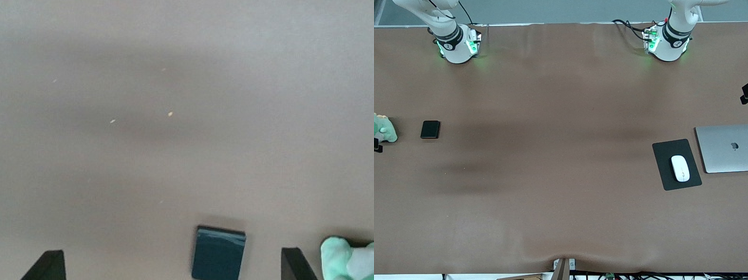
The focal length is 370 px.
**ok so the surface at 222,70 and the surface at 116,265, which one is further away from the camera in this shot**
The surface at 116,265

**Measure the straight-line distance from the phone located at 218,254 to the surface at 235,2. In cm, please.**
35.7 cm

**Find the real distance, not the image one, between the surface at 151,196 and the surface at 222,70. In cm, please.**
21.2 cm

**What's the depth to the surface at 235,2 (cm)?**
46.4 cm

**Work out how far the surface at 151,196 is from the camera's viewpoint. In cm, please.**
54.6 cm

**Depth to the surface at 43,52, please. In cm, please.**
50.6 cm

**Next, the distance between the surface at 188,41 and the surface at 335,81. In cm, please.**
20.2 cm

